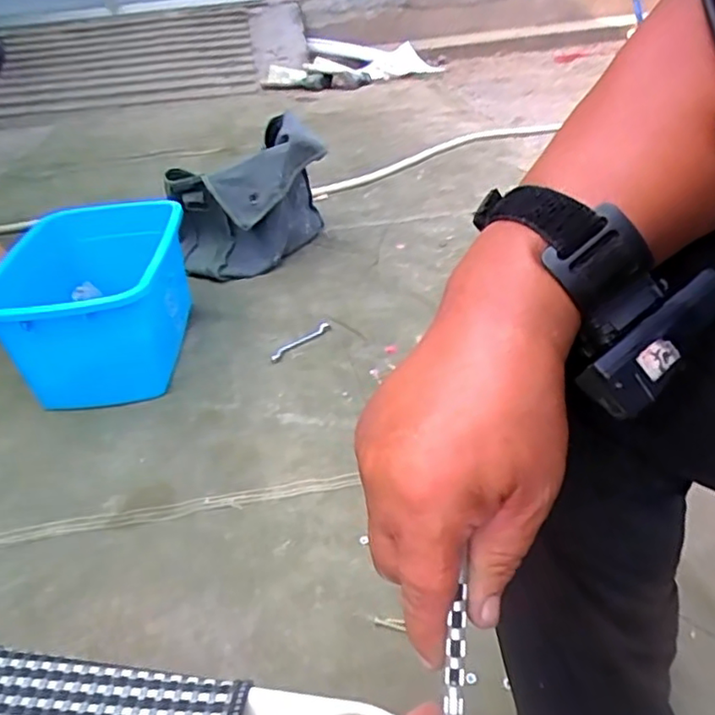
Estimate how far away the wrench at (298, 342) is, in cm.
113.4
